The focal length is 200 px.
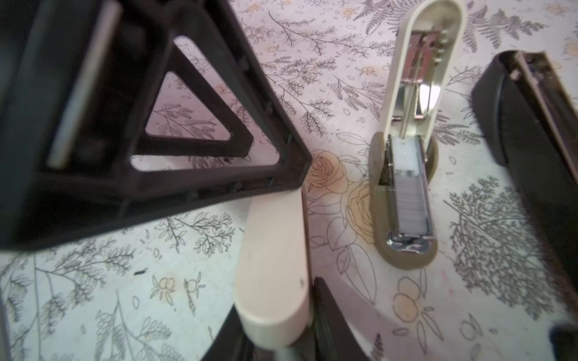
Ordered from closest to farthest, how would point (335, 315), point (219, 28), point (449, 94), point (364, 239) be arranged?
1. point (219, 28)
2. point (335, 315)
3. point (364, 239)
4. point (449, 94)

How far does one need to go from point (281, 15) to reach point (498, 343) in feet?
0.97

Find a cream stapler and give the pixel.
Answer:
(271, 244)

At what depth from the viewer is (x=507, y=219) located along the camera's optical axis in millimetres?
104

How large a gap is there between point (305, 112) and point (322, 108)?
14mm

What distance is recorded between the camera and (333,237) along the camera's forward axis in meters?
0.11

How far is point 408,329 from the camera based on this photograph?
0.09 m

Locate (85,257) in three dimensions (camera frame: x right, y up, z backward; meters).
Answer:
(-0.121, -0.047, -0.122)

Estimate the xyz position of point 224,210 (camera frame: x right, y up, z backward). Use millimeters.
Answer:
(-38, -20, -126)

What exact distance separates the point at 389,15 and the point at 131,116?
257 millimetres

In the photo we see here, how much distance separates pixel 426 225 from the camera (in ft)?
0.30

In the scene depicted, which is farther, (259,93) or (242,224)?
(242,224)

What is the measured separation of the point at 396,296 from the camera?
3.71 inches

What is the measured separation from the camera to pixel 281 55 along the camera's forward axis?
19.6cm

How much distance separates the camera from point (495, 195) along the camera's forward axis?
0.11 m

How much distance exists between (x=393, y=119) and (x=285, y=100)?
0.289 feet

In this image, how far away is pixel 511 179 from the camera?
0.11 meters

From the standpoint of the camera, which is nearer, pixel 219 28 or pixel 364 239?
pixel 219 28
